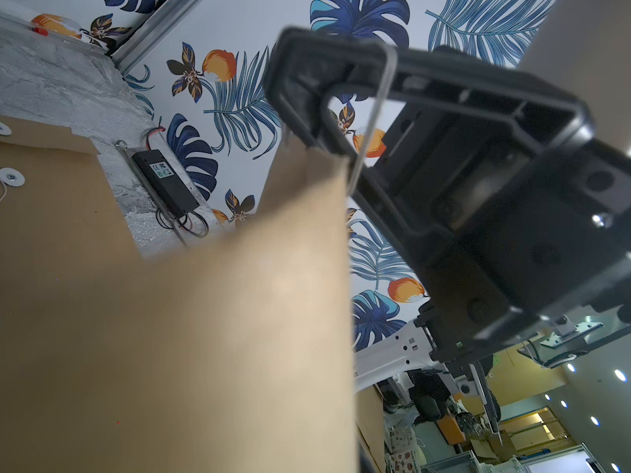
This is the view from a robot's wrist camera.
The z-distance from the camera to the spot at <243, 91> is 65.2 cm.
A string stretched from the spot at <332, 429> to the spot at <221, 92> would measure 75.1 cm.
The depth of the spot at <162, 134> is 71.0 cm.
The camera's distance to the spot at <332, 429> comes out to 6.5 cm.
